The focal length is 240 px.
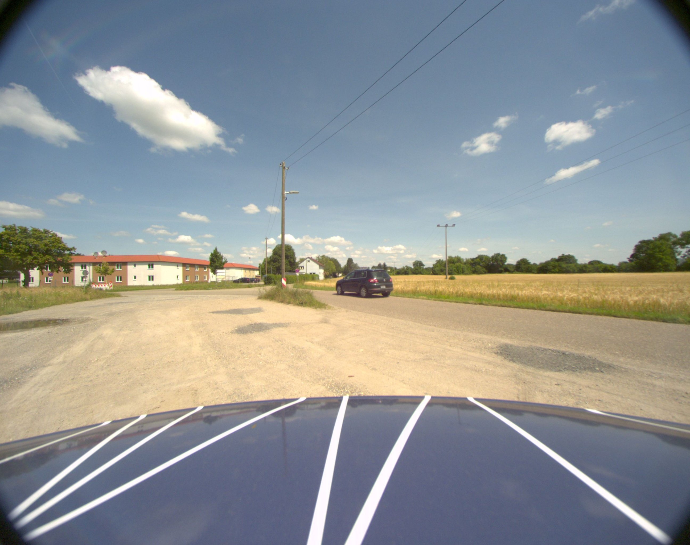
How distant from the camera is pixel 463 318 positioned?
792 centimetres

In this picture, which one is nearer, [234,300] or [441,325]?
[441,325]

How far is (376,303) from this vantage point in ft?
39.5

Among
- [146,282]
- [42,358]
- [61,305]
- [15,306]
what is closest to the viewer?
[42,358]

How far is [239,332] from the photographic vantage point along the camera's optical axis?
7130 mm

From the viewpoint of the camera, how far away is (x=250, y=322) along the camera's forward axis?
8.61 m

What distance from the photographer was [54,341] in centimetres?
674

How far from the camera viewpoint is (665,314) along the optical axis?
726 centimetres

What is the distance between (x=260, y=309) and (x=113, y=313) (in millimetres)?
7673

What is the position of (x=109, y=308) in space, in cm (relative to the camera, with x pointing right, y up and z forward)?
(-1428, -198, 1461)

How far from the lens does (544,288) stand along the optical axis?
12.5 metres

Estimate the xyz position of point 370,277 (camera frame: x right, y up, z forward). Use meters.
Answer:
(1.34, -0.13, 13.28)

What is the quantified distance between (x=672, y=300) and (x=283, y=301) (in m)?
14.2

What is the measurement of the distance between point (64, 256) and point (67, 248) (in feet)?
4.70

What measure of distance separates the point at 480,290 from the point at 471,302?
4.98 feet

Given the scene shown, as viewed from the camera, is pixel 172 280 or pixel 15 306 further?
pixel 172 280

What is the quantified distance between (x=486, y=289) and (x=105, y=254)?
7869cm

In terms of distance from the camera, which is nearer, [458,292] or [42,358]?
[42,358]

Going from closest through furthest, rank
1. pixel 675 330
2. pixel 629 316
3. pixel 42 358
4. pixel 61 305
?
pixel 42 358 < pixel 675 330 < pixel 629 316 < pixel 61 305

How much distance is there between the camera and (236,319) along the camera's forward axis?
30.0 ft

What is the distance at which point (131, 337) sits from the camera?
270 inches

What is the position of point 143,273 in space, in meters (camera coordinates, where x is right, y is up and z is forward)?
(-46.00, 0.30, 55.04)

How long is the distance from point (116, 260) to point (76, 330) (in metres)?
63.7
